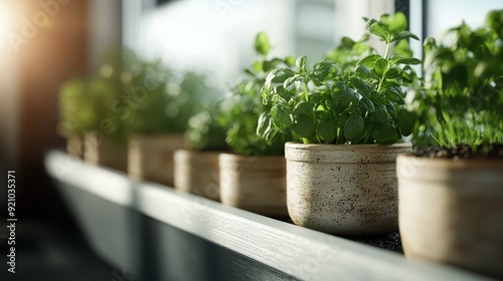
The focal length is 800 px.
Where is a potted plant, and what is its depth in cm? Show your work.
Position in the image: (342, 123)
Edges: (330, 232), (366, 19)
Size in pixels = √((366 − 330)² + (232 − 19)²) = 216 px
Physical size ≈ 22.3 cm
Distance = focal length × physical size / size in pixels = 800 × 22.3 / 216 = 82.6 cm
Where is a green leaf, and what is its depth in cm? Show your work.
Position in the image: (404, 36)
Edges: (391, 39), (418, 37)
Size in pixels = √((418 − 391)² + (39 − 37)²) = 27 px
Physical size ≈ 2.8 cm
Distance = focal length × physical size / size in pixels = 800 × 2.8 / 27 = 83.0 cm
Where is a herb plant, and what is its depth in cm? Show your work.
Position in the image: (344, 93)
Edges: (258, 127), (418, 63)
Size in pixels = √((418 − 258)² + (127 − 63)²) = 172 px
Physical size ≈ 18.0 cm
Distance = focal length × physical size / size in pixels = 800 × 18.0 / 172 = 83.7 cm
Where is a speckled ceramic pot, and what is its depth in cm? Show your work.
Position in the image: (343, 187)
Edges: (287, 182), (396, 193)
Size in pixels = √((396 − 287)² + (193 − 182)²) = 110 px
Physical size ≈ 11.3 cm
Distance = focal length × physical size / size in pixels = 800 × 11.3 / 110 = 82.2 cm
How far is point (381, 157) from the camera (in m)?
0.814
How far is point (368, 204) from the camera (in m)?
0.815
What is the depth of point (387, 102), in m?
0.823
